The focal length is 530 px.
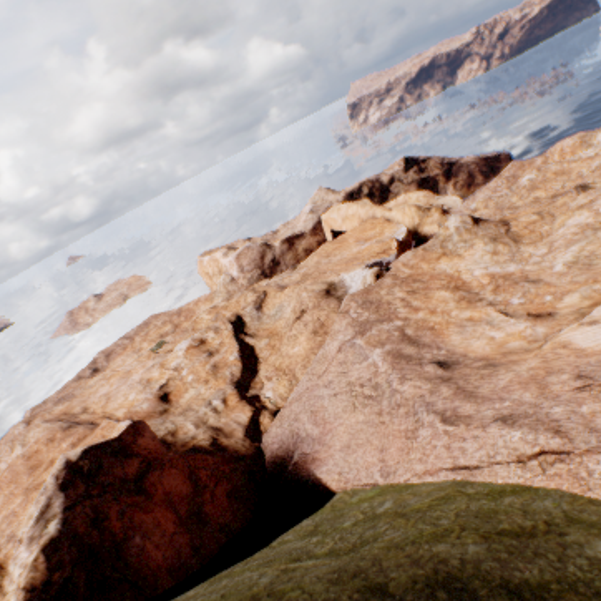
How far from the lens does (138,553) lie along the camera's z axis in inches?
742

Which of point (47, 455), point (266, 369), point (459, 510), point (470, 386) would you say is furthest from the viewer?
point (266, 369)

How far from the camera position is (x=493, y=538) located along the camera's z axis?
15217mm

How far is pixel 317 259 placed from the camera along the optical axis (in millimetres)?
64163

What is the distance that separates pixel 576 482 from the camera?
17698mm

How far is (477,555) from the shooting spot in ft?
46.3

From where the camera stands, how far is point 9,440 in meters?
44.9

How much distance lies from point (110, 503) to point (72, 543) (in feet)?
11.9

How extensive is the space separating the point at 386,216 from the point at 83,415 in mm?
43712

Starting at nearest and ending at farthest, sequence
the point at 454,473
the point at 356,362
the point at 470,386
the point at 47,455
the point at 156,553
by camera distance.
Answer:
the point at 156,553 → the point at 454,473 → the point at 470,386 → the point at 356,362 → the point at 47,455

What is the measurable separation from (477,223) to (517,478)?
89.4 feet

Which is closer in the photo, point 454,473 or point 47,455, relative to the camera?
point 454,473

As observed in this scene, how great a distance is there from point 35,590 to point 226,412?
23.2 meters

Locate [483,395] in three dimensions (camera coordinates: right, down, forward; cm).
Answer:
(827, 441, 2367)

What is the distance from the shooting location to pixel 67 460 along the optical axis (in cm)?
2130

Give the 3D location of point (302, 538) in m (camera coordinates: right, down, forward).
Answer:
(0.10, 9.48, 19.94)

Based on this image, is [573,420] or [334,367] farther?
[334,367]

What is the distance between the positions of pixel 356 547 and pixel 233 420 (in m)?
20.7

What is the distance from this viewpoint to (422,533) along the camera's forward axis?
16.3m

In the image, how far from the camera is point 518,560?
13.8 metres

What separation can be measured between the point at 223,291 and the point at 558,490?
206 ft

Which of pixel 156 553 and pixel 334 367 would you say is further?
pixel 334 367

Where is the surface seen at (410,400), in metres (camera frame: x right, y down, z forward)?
(5.51, 5.14, 26.16)
